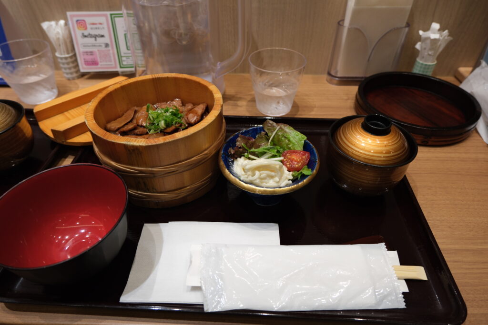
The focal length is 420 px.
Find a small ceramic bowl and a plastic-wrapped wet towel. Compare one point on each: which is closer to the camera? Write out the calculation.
Small ceramic bowl: pixel (259, 190), depth ≈ 44.5 cm
Plastic-wrapped wet towel: pixel (298, 277), depth ≈ 40.4 cm
Compare the depths: 40.4 < 44.5
Closer to the camera: plastic-wrapped wet towel
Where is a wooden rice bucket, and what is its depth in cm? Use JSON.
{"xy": [164, 154], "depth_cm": 44.3}
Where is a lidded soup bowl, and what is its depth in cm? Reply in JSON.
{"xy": [368, 153], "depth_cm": 46.1}
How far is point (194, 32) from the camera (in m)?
0.616
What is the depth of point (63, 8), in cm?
67.7
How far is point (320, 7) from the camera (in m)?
0.665
